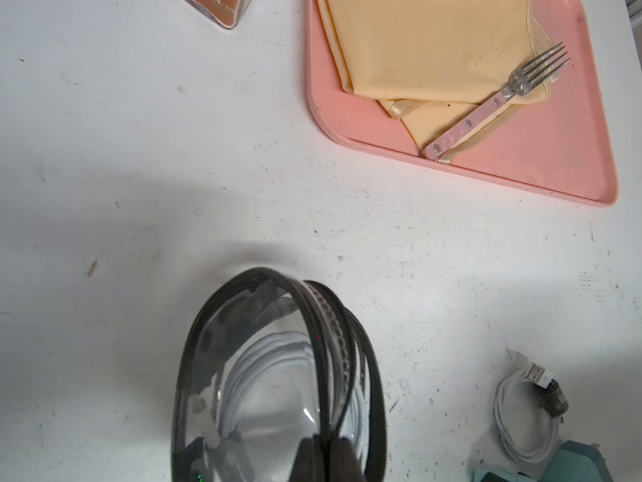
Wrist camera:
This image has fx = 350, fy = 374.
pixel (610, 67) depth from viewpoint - 484 mm
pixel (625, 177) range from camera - 437 mm
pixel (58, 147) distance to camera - 174 mm
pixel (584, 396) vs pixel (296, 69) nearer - pixel (296, 69)
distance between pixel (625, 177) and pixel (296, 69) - 439 mm
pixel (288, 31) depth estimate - 252 mm
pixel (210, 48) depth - 222 mm
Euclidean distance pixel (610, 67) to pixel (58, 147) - 633 mm
